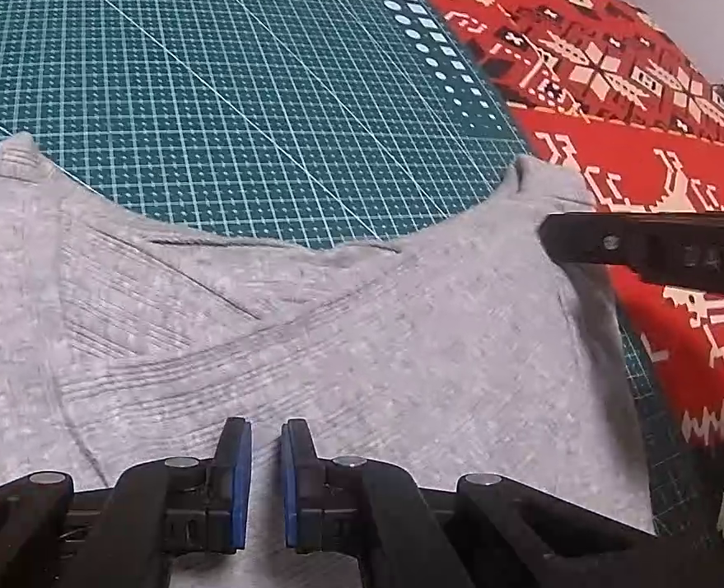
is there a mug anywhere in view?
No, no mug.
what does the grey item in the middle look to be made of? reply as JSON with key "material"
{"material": "knit fabric"}
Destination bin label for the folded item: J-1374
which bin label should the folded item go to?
J-1374
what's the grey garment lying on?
It's lying on a green mat with a white grid.
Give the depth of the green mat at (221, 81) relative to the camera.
Approx. 0.271 m
